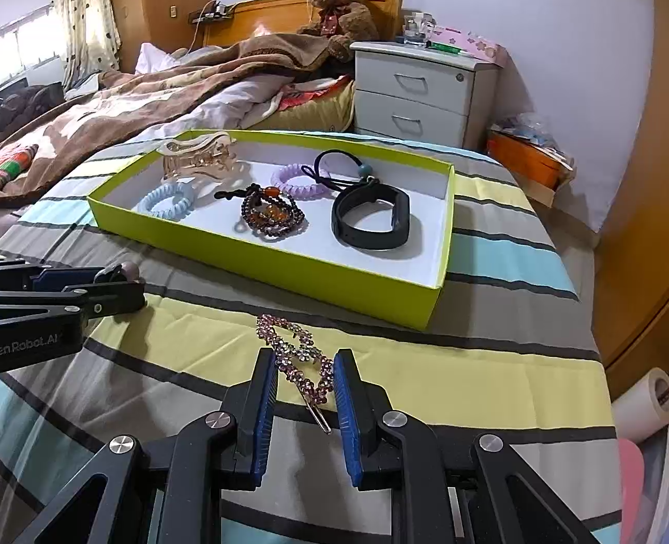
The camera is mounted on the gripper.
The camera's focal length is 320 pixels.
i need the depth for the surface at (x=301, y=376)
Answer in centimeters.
12.7
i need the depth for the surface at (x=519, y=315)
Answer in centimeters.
17.3
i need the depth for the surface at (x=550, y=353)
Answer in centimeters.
15.2
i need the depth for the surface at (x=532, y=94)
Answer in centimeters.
92.2
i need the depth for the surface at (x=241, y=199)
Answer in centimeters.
24.8
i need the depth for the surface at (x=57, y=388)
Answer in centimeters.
12.1
